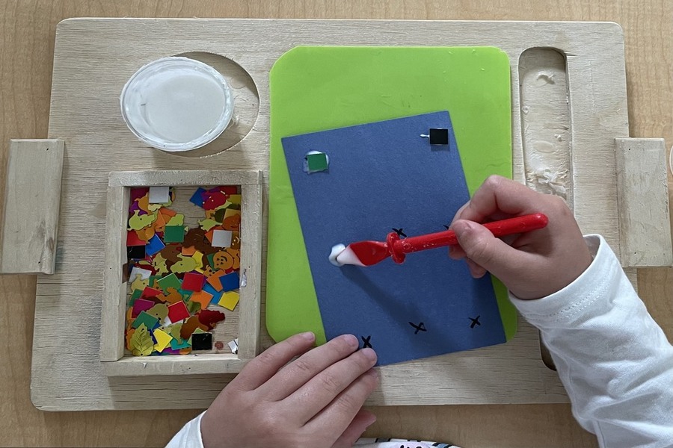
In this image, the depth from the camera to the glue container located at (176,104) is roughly 0.516 meters.
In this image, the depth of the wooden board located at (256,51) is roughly 0.531 meters.
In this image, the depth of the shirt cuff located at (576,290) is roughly 0.471 meters.
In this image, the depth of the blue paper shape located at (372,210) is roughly 0.521 meters.
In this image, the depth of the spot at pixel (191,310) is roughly 0.515 meters.
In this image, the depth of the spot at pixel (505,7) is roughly 0.551 meters.
